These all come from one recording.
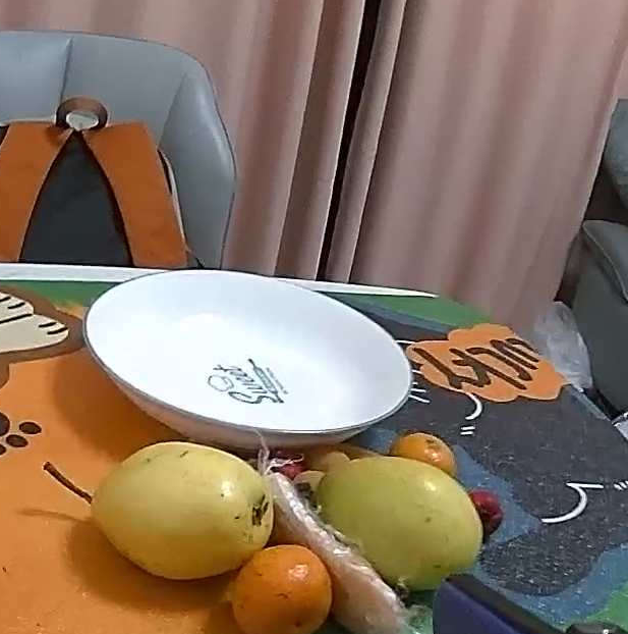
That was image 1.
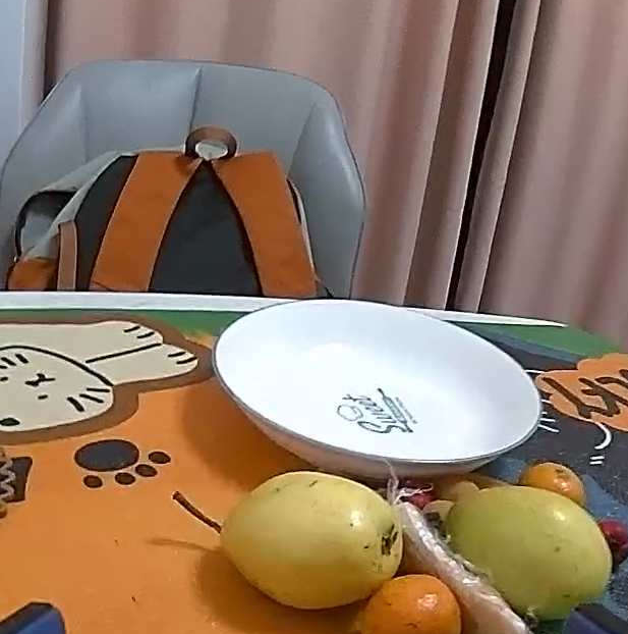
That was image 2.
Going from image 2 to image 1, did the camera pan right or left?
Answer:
right
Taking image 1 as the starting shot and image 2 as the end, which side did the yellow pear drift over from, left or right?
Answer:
left
